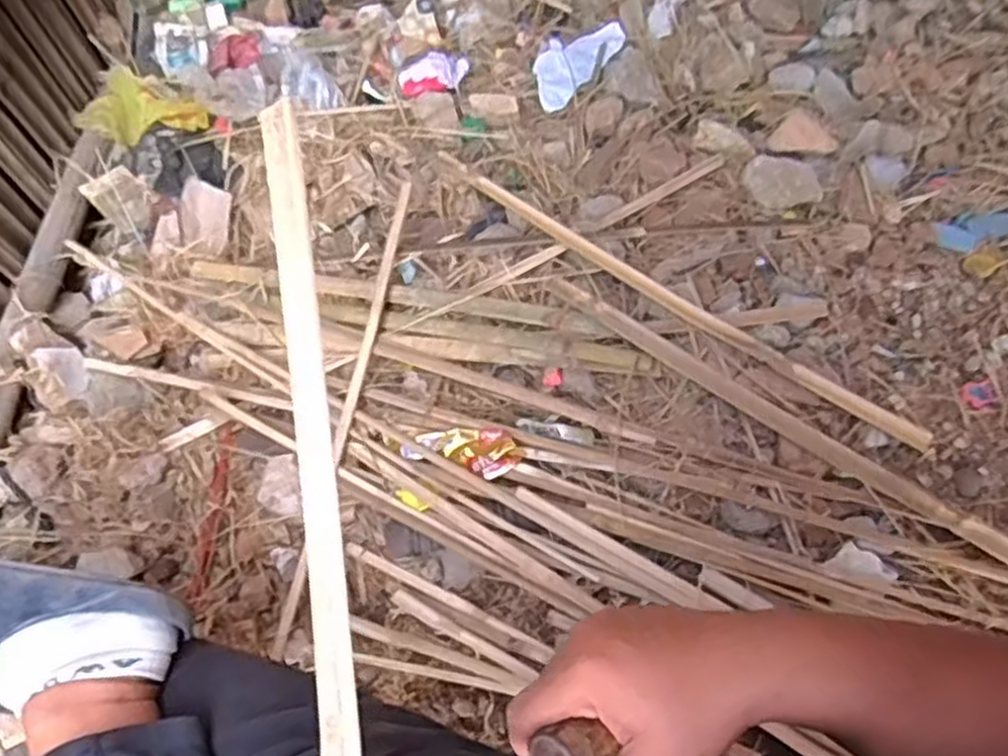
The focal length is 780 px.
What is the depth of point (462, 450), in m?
0.896
